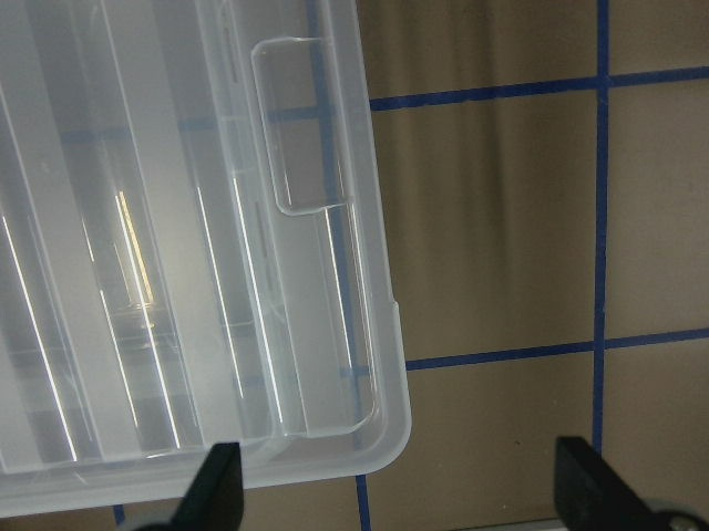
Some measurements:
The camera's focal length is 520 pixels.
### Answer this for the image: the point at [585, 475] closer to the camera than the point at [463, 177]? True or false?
true

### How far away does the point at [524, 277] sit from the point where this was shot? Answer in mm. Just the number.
474

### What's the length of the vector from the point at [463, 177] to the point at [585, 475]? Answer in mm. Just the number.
352

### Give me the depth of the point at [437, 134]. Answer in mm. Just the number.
441

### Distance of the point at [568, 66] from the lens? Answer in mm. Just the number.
431

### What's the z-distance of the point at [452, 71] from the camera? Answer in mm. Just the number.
429

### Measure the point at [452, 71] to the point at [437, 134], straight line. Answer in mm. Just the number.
52

